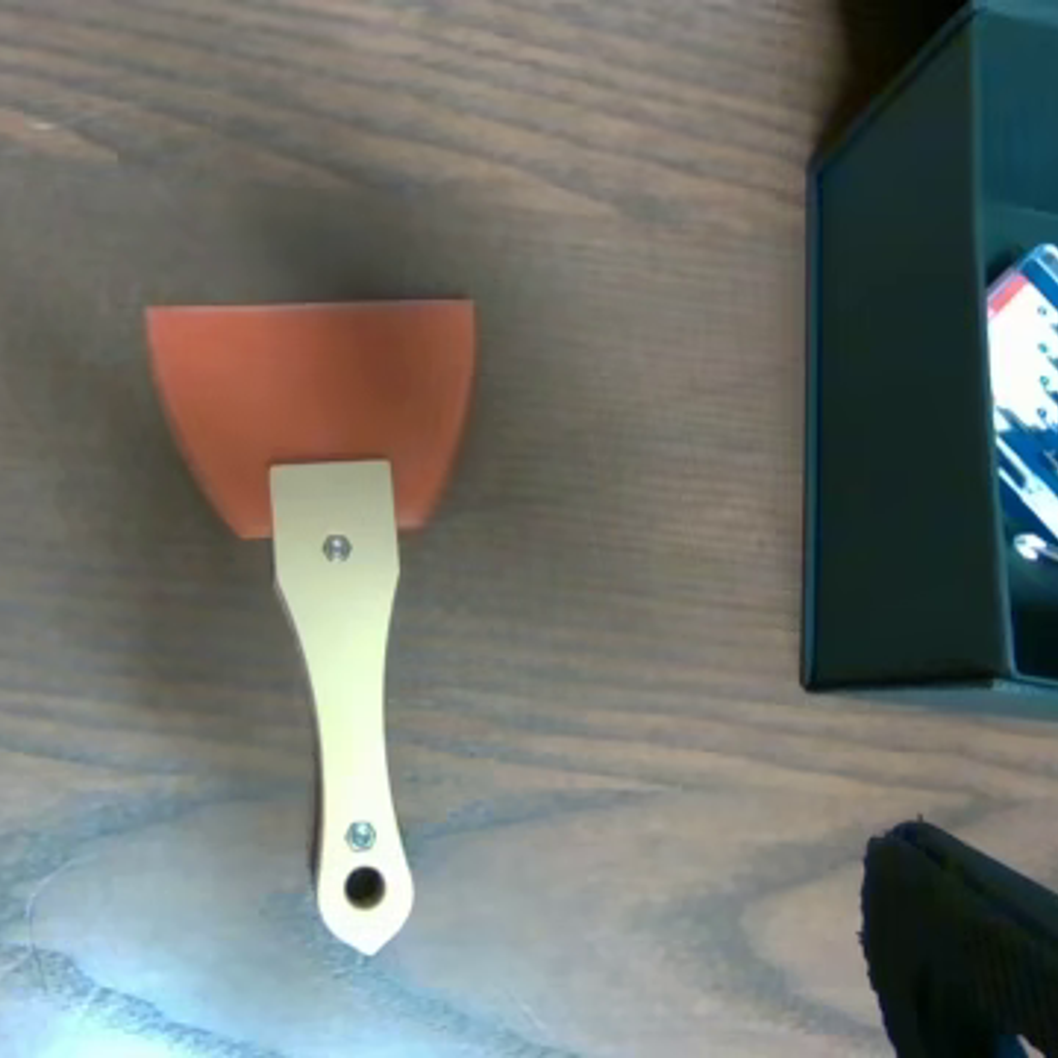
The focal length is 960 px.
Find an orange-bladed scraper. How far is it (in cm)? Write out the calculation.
Pixel: (312, 392)
Opposite edges: (311, 306), (326, 920)
Size in the image = sqrt((326 - 311)^2 + (920 - 306)^2) = 614 px
Real size ≈ 17.0 cm
Distance = focal length * real size / size in the image = 960 * 17.0 / 614 = 26.6 cm
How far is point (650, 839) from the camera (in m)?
0.272
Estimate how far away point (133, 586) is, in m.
0.265
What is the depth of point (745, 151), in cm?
32.4
